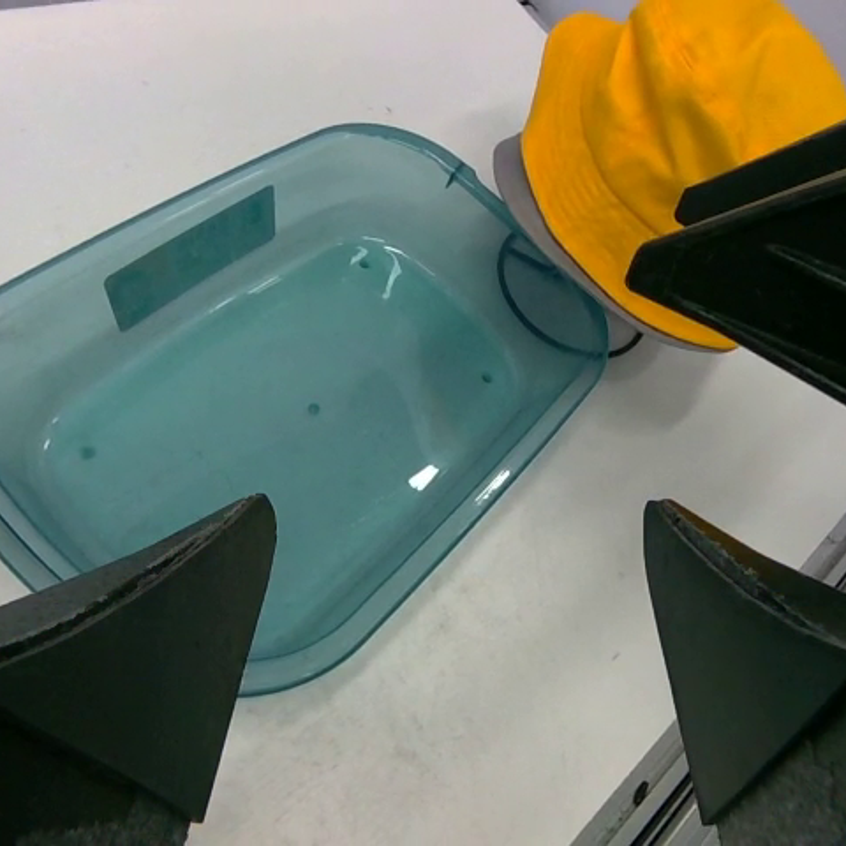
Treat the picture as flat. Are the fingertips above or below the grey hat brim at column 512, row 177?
The fingertips appear below the grey hat brim at column 512, row 177 in the picture.
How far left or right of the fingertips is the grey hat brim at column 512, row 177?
The left/right displacement of the grey hat brim at column 512, row 177 relative to the tool tip is 1.8 cm to the right.
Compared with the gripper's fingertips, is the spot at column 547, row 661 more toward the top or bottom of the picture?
The spot at column 547, row 661 is nearer the bottom of the picture than the gripper's fingertips.
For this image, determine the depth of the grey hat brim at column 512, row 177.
In camera coordinates, the grey hat brim at column 512, row 177 has a depth of 46.0 cm.
